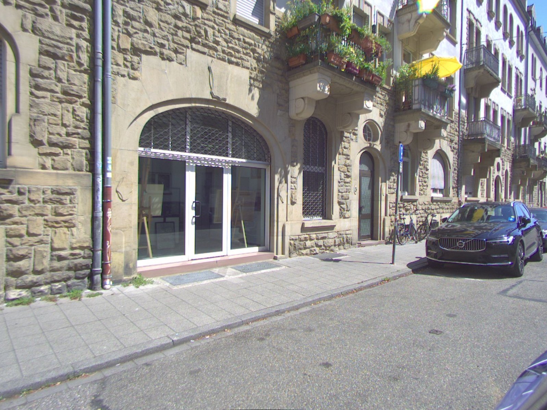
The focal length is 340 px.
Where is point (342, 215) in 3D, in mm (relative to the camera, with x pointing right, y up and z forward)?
(2071, -295, 10208)

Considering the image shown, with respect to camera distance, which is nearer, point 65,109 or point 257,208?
point 65,109

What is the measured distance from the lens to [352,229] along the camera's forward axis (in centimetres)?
1051

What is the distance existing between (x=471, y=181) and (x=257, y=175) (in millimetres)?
14990

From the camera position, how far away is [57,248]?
501 centimetres

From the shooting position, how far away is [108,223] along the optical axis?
5.44 m

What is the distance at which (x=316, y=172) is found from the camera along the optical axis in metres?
9.64

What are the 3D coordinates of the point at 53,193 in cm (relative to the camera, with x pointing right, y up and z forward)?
(-326, 16, 493)

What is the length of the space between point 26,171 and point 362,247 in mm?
8589

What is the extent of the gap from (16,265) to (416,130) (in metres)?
13.4

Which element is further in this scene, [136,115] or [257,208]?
[257,208]

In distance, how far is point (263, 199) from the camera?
8756mm

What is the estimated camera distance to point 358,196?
10.8 metres

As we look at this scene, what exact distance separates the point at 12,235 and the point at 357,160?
9.00 meters

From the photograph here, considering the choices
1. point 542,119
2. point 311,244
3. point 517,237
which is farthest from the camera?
point 542,119

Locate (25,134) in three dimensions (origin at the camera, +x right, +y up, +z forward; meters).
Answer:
(-3.53, 0.97, 4.73)

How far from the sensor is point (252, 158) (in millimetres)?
8005

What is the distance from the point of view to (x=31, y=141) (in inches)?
188

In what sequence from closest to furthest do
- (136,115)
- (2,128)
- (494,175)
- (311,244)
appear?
(2,128)
(136,115)
(311,244)
(494,175)

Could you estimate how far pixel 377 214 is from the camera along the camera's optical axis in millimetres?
11998

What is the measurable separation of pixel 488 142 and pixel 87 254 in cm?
1822

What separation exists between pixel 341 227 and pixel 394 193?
11.2 feet

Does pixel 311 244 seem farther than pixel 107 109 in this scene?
Yes
